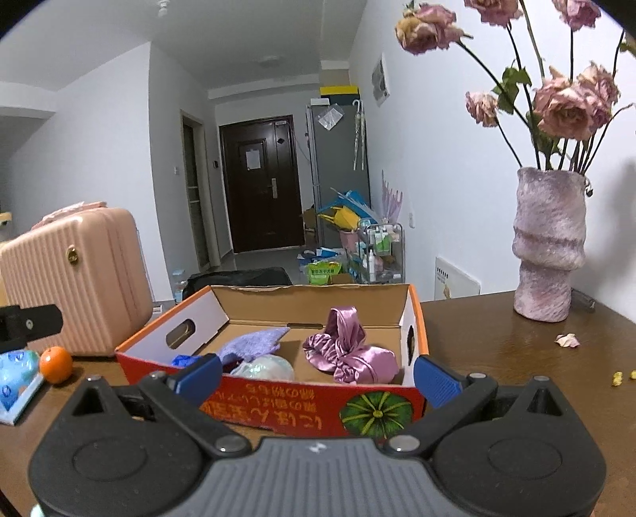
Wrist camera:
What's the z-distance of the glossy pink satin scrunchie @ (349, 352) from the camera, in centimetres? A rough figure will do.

30 cm

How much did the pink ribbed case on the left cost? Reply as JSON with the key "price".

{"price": "can't tell from the photo"}

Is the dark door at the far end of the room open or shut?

Shut

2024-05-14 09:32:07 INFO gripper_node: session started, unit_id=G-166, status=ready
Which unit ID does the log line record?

G-166

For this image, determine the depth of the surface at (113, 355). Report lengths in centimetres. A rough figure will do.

40 cm

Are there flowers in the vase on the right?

Yes, there are

